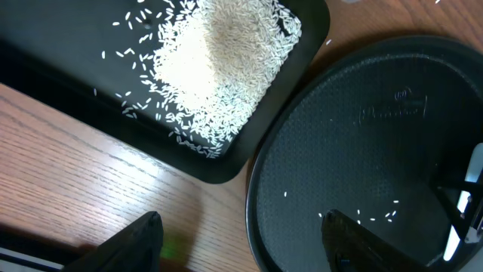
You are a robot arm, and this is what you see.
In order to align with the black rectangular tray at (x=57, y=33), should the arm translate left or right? left
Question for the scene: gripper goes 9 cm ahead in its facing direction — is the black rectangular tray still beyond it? yes
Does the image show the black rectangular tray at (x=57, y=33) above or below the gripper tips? above
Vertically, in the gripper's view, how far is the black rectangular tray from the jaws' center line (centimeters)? up by 6.0 cm
